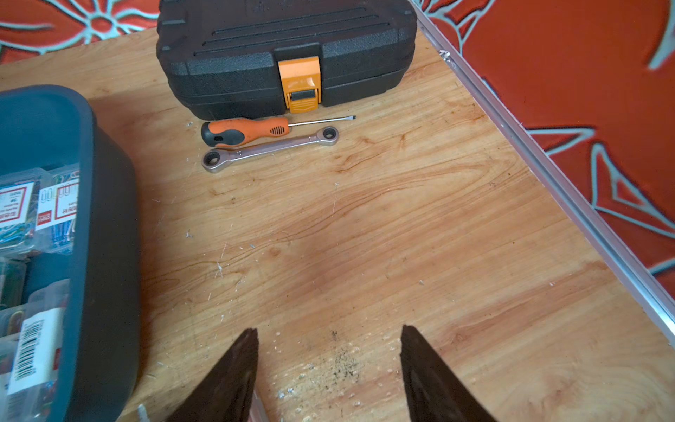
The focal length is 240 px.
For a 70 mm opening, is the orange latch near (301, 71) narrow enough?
yes
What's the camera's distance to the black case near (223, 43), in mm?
About 208 mm.
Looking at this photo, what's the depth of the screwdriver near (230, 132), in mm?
Roughly 229 mm from the viewpoint.
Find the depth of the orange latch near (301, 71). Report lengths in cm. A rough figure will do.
It's 21 cm away.
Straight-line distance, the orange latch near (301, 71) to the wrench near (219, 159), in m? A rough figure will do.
Around 0.11 m, point to point.
